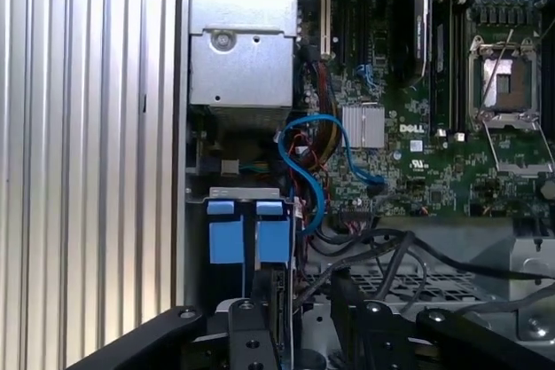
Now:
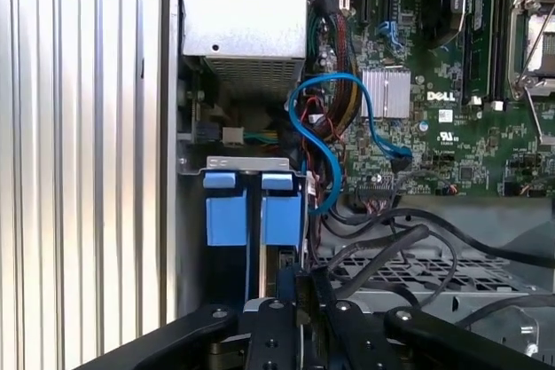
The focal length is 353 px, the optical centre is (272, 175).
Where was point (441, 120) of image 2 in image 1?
[412, 149]
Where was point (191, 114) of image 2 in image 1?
[196, 151]
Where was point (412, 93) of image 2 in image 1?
[386, 126]
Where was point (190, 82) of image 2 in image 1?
[194, 123]
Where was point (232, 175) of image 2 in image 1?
[231, 203]
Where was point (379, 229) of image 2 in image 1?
[360, 247]
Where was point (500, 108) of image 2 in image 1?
[462, 139]
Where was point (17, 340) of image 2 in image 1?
[21, 360]
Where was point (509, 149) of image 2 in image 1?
[472, 174]
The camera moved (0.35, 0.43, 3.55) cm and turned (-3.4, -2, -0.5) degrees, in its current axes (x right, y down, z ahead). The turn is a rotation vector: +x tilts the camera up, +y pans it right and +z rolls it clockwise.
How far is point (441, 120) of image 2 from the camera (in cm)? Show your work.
Same point in image 1: (412, 149)
Lens distortion: small
Without the rotation = (412, 149) rotated by (3.4, 2, 0.5) degrees = (428, 129)
Shift in x = 428 - 441 = -13 px
Pixels from centre = 428 - 272 = 156 px
Depth = (focal length × move right - pixels from centre × move ahead) / shift = (353 × 0.35 - 156 × 3.55) / (-13) = (123.55 - 553.8) / (-13) = -430.25 / (-13) = 33.1 cm
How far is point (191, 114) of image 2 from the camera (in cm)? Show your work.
Same point in image 1: (196, 151)
Lens distortion: small
Without the rotation = (196, 151) rotated by (3.4, 2, 0.5) degrees = (209, 129)
Shift in x = 209 - 191 = 18 px
Pixels from centre = 209 - 272 = -63 px
Depth = (focal length × move right - pixels from centre × move ahead) / shift = (353 × 0.35 - (-63) × 3.55) / 18 = (123.55 - (-223.65)) / 18 = 347.2 / 18 = 19.3 cm
